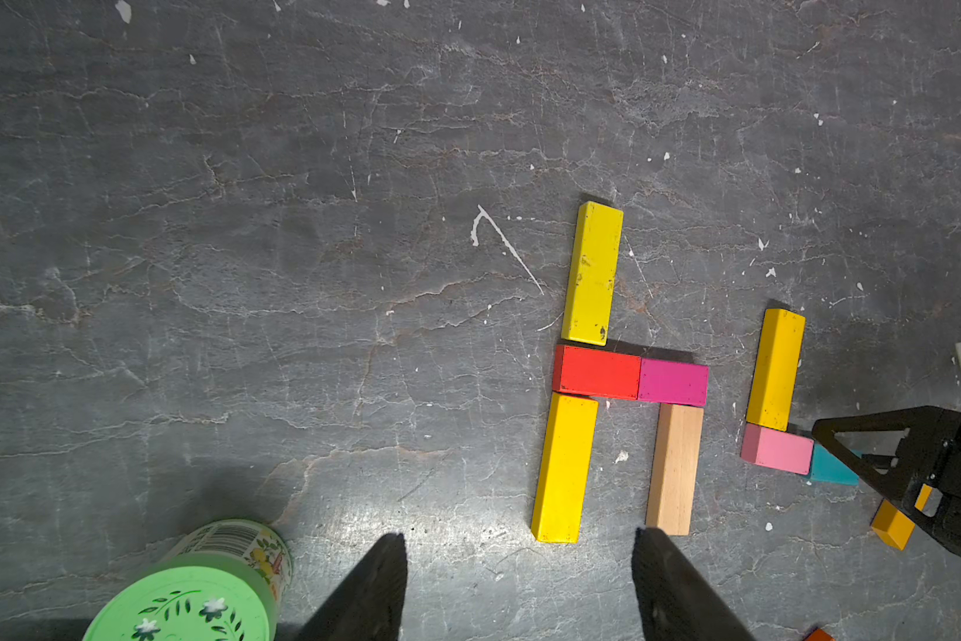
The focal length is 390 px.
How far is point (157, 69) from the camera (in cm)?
20.4
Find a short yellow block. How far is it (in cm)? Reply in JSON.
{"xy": [781, 335], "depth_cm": 31.8}
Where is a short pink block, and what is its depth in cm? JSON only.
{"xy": [777, 449], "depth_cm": 31.4}
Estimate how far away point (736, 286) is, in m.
0.321
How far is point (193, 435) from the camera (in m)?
0.209
